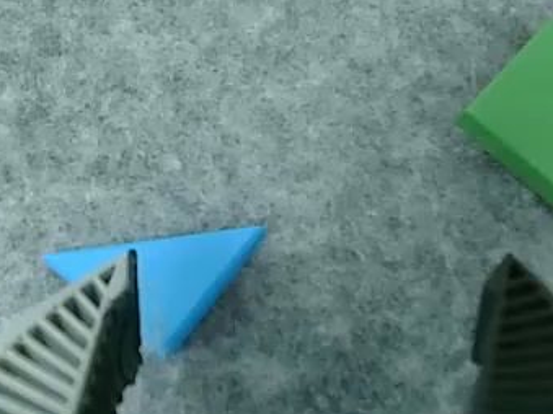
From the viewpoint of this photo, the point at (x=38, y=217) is 16 centimetres away.
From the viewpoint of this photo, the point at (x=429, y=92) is 17 centimetres away.
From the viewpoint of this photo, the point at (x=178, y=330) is 14 centimetres away.
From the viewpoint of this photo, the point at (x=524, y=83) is 16 centimetres away.
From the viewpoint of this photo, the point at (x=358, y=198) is 17 centimetres away.
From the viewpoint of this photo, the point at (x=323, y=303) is 16 centimetres away.
